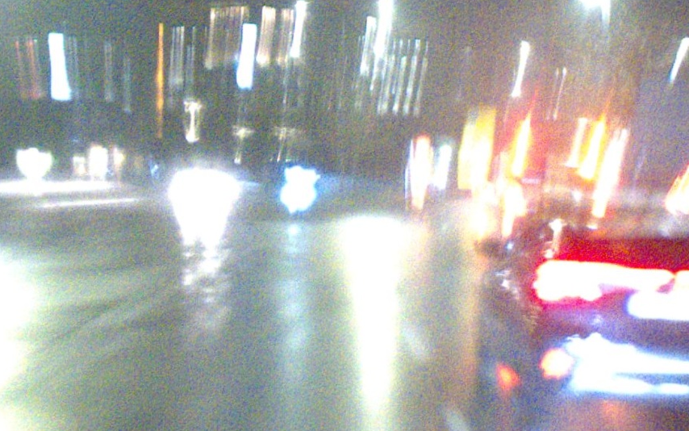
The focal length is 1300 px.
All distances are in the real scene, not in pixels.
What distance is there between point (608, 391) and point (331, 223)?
158 feet

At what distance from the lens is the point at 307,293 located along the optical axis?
55937 mm

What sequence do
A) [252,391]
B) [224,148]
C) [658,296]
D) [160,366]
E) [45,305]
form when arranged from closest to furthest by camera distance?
1. [658,296]
2. [252,391]
3. [160,366]
4. [45,305]
5. [224,148]

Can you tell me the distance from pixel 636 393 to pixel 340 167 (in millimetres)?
48687

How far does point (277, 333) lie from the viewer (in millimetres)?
14146

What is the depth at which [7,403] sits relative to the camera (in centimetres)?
922

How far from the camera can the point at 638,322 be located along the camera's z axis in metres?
7.54

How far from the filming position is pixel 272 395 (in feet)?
32.9

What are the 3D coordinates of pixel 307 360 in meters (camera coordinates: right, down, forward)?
(-0.34, 1.26, 11.94)

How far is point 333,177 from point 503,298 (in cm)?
4838

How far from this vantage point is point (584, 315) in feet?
24.7

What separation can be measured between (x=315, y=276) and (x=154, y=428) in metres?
47.5

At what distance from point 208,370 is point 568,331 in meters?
4.41

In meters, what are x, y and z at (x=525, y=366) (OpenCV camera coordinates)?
(1.06, 0.85, 7.69)

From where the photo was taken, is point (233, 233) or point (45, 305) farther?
point (233, 233)

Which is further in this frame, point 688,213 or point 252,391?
point 252,391

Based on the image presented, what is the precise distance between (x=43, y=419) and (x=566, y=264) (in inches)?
143

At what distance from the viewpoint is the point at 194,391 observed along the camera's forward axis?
32.9 feet

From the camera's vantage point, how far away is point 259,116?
55.7 m

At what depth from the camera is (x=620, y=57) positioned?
4408 centimetres

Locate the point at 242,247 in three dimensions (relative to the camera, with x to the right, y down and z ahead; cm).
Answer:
(-443, 129, 5613)

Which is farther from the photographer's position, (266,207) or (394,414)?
(266,207)

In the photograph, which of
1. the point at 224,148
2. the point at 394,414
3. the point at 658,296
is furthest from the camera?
the point at 224,148
